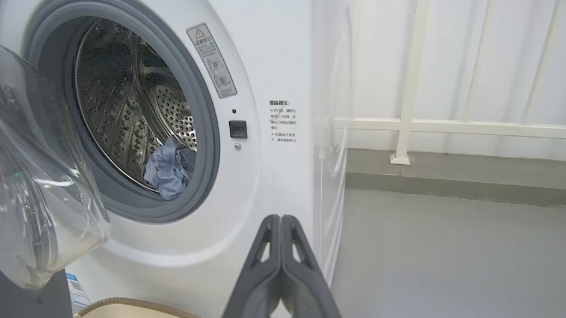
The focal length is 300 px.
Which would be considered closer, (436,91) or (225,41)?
(225,41)

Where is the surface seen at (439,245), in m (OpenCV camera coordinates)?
(0.419, 0.232, 0.786)

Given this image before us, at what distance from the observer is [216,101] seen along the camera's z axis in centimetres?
34.8

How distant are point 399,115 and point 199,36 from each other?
869 millimetres

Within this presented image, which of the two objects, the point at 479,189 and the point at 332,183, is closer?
the point at 332,183

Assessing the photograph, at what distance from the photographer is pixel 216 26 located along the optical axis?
0.31 m

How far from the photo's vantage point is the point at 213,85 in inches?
13.41

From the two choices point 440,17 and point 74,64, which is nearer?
point 74,64

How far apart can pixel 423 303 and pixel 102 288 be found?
667 millimetres

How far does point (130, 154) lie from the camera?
0.58m

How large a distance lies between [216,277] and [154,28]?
0.35m

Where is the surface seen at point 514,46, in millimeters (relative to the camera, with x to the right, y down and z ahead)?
(687, -334, 896)

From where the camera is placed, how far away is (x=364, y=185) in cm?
103.4

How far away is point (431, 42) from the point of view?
0.96m

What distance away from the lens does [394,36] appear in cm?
95.9

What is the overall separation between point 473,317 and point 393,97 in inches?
27.14

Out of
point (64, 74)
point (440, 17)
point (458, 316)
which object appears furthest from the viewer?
point (440, 17)

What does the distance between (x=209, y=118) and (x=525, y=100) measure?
3.417ft

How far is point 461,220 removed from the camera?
0.88 metres

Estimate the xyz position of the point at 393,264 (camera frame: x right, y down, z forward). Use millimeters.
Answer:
(273, 262, 723)

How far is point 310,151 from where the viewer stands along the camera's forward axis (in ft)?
1.05

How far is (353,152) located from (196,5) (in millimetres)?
922

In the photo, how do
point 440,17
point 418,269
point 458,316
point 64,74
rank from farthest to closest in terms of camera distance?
point 440,17, point 418,269, point 458,316, point 64,74
